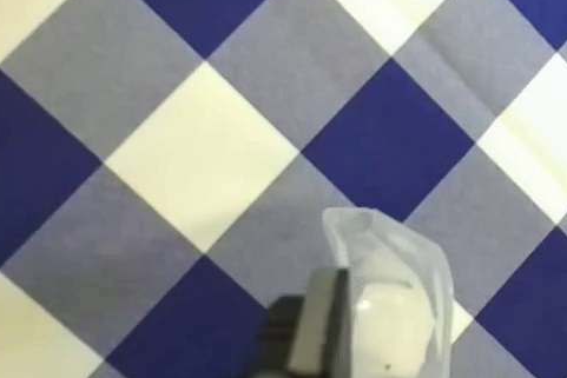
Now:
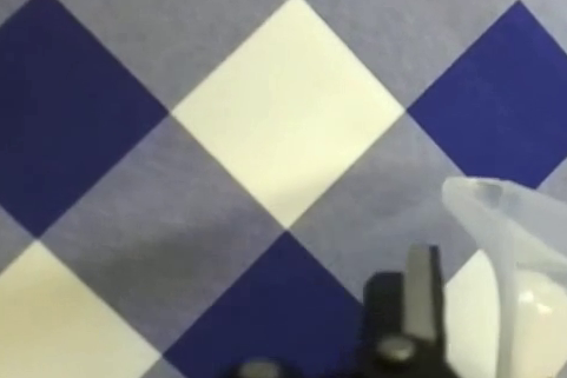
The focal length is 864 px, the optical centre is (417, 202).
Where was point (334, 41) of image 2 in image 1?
[237, 99]
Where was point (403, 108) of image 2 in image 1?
[298, 150]
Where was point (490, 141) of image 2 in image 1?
[373, 174]
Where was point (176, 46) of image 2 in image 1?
[106, 108]
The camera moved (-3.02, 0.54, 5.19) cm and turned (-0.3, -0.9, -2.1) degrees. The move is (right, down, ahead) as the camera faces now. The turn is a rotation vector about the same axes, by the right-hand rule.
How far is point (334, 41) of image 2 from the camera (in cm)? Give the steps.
In image 1: (237, 99)
Lens distortion: small
Corrected for the turn = (237, 99) rotated by (0.3, 0.9, 2.1) degrees = (255, 88)
Parallax in x = 255 - 334 = -79 px
Pixels from centre = 255 - 417 = -162 px
Depth = (focal length · move right - pixels from centre · move ahead) / parallax = (864 · (-3.02) - (-162) · 5.19) / (-79) = (-2609.28 - (-840.78)) / (-79) = -1768.5 / (-79) = 22.4 cm
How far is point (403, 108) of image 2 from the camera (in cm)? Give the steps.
In image 1: (298, 150)
Lens distortion: small
Corrected for the turn = (298, 150) rotated by (0.3, 0.9, 2.1) degrees = (314, 141)
Parallax in x = 314 - 403 = -89 px
Pixels from centre = 314 - 417 = -103 px
Depth = (focal length · move right - pixels from centre · move ahead) / parallax = (864 · (-3.02) - (-103) · 5.19) / (-89) = (-2609.28 - (-534.57)) / (-89) = -2074.71 / (-89) = 23.3 cm
